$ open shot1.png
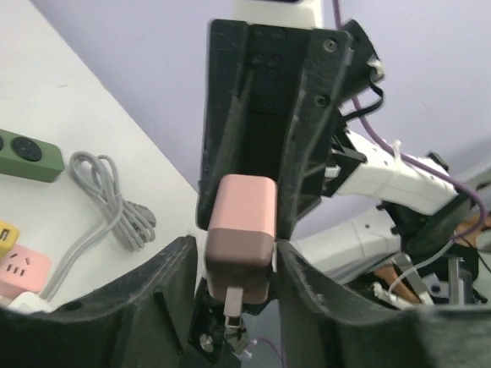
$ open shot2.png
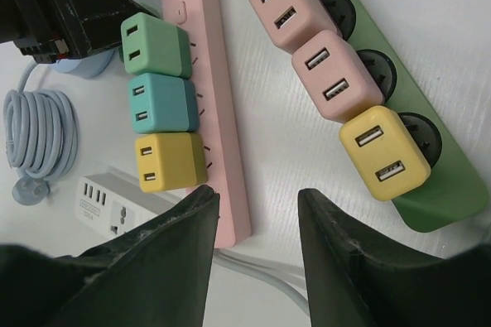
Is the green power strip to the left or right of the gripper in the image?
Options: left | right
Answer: right
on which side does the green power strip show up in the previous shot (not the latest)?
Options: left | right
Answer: left
